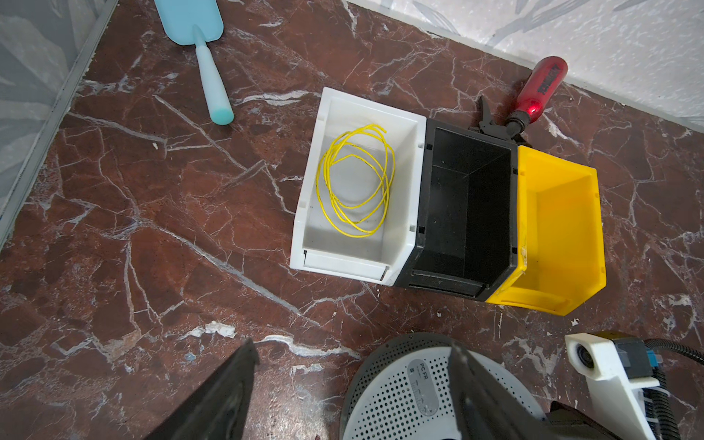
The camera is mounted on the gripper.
Relative to the hand, does the blue shovel fall on the left or right? Answer in a sentence. Answer: I'd say left.
For the next grasp on the black bin seen at x=463, y=259, shift left or shift right? Tell me briefly. Answer: right
Work out how far the gripper fingertips are from the white bin seen at x=360, y=264. Tell me briefly. Answer: Something like 18.0 cm.
Robot self-check: advance 16 cm in gripper direction; still short of the blue shovel? Reply YES or NO. Answer: YES
What's the forward offset of the black bin seen at x=463, y=259 from the fingertips along the tool axis? Tell me briefly. Answer: Something like 22.2 cm.
by how far is the blue shovel above or below the gripper axis in the wrist cam image
Answer in a sentence. Answer: Jog 15.9 cm up.
